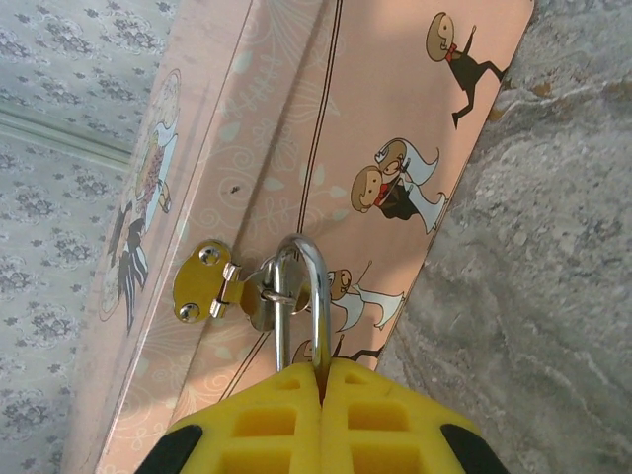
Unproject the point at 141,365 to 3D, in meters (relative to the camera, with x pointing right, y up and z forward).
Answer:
(-0.045, -0.033, 0.098)

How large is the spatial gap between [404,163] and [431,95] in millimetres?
22

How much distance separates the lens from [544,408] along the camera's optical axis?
0.095 metres

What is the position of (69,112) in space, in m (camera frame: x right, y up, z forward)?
(-0.388, 0.197, 0.599)

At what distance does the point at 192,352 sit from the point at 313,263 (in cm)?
4.2

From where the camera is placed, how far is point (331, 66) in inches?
3.79

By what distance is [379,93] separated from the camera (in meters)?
0.106

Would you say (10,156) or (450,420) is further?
(10,156)

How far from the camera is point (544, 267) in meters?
0.103

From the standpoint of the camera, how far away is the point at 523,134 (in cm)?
11.8

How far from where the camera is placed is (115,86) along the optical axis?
54.5 cm

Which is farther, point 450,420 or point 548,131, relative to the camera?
point 548,131

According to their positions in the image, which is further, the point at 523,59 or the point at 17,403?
the point at 17,403

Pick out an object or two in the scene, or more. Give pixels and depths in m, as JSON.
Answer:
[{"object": "padlock", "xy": [282, 335], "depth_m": 0.102}, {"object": "brass clasp", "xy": [209, 284], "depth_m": 0.096}, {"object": "pink box", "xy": [395, 109], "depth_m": 0.111}]

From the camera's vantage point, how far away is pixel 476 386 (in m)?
0.111

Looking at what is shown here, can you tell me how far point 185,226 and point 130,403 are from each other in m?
0.050

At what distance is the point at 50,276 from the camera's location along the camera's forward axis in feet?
1.869

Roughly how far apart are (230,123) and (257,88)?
1.0 centimetres
